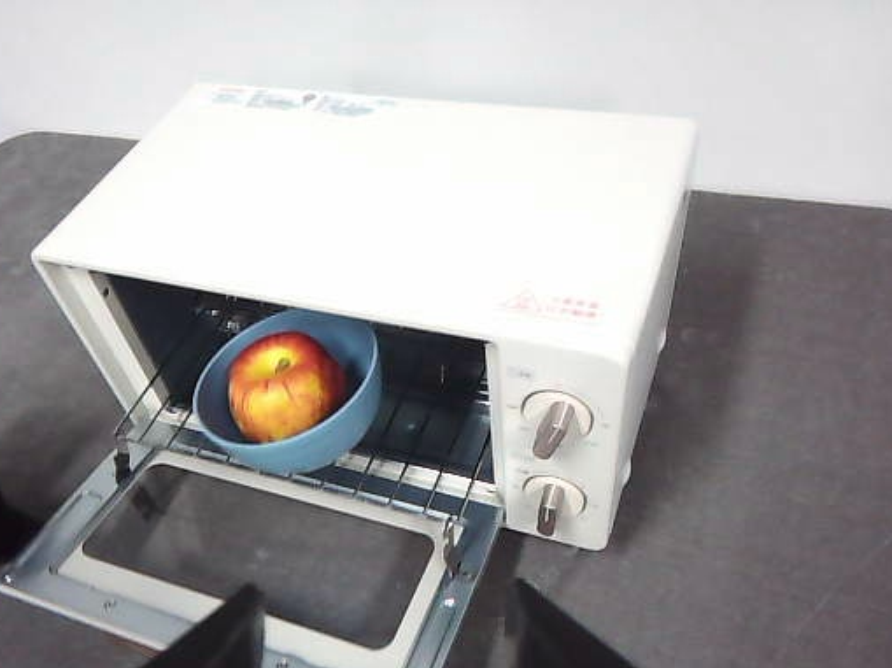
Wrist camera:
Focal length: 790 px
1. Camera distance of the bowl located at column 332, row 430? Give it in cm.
44.2 centimetres from the camera.
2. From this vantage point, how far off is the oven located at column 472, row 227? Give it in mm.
It's about 436 millimetres away.
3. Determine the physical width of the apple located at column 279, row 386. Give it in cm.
I'd estimate 7.0 centimetres.
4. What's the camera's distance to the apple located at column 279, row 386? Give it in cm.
Its depth is about 46.0 centimetres.
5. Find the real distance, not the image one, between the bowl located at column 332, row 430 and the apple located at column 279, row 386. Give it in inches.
About 1.8 inches.
